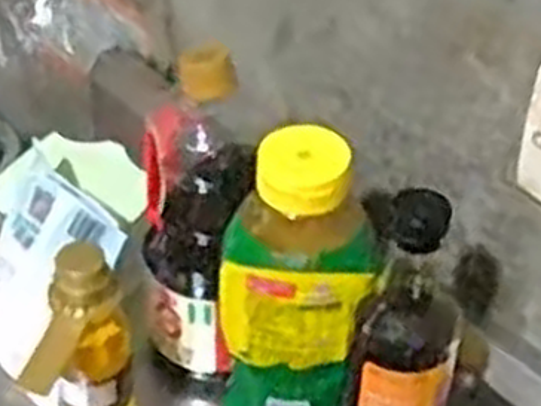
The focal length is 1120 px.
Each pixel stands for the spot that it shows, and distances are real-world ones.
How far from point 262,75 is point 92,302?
0.885 feet

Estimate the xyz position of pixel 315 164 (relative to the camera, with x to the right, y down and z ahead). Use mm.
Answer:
(26, -22, 647)

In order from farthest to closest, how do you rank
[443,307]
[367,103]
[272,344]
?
[367,103]
[272,344]
[443,307]

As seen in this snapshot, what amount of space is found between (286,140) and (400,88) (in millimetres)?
131

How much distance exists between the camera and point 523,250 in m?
0.719

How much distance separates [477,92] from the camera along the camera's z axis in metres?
0.691

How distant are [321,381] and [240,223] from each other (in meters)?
0.121

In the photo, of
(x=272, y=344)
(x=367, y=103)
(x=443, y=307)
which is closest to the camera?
(x=443, y=307)

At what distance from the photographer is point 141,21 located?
0.998 meters

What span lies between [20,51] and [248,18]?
495mm

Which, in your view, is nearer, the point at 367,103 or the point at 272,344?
the point at 272,344

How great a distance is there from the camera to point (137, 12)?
99.9 centimetres

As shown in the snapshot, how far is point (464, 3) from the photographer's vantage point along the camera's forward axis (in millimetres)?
669

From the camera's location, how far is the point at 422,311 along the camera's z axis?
64.6cm

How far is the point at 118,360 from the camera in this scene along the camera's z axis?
27.42 inches

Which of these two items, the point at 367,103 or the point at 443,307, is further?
the point at 367,103

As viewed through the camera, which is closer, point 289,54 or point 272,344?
point 272,344

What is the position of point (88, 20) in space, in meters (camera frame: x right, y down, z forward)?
(-0.177, -0.178, 1.078)

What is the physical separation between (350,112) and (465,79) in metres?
0.121

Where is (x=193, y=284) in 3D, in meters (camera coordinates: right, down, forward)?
(-0.053, 0.056, 0.770)

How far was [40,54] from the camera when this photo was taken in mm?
1206

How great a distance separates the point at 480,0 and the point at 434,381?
0.221 meters

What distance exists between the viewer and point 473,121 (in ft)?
2.312
